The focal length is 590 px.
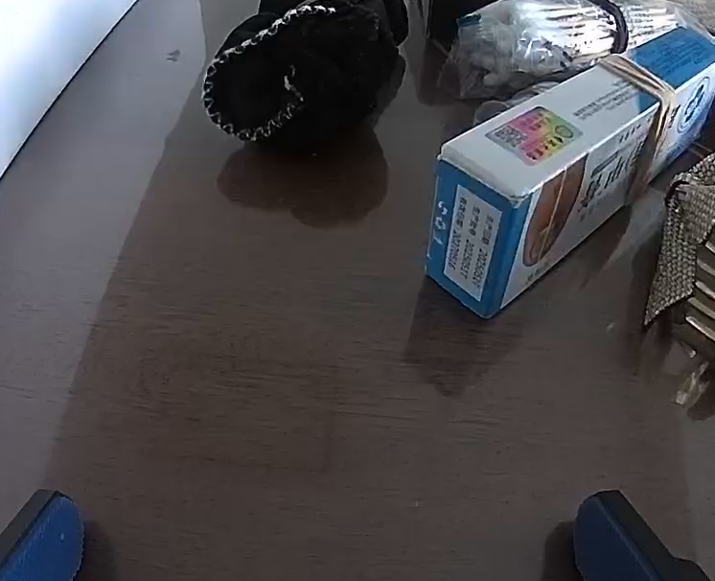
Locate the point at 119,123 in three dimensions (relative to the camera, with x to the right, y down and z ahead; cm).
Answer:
(-8.9, -6.4, 20.4)

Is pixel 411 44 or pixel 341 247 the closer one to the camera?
pixel 341 247

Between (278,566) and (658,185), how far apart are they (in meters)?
0.176

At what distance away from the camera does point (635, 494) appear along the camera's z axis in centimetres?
12.0

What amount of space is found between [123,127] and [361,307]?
0.399 feet

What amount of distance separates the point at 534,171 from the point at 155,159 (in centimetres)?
12.7

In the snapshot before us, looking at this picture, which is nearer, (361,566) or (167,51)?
(361,566)

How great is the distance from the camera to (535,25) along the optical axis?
188 millimetres

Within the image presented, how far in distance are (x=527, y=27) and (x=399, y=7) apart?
0.189 ft

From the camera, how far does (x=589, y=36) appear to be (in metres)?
0.197

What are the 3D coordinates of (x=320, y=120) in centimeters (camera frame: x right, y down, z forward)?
(-1.1, -5.3, 17.7)

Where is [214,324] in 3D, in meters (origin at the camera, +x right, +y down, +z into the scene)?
(-0.036, 0.009, 0.147)

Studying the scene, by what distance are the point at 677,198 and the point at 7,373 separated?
0.190 metres

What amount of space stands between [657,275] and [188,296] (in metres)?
0.129

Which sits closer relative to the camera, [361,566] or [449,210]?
[361,566]

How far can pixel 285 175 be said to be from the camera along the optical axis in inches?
7.25

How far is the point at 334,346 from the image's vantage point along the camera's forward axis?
0.144 m

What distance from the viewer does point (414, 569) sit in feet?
0.359

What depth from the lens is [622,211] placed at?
18.1cm

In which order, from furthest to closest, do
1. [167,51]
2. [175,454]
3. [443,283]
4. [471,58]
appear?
[167,51] > [471,58] > [443,283] > [175,454]

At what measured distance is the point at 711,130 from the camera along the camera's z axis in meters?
0.214

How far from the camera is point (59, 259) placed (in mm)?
160

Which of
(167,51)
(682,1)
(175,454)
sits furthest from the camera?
(682,1)
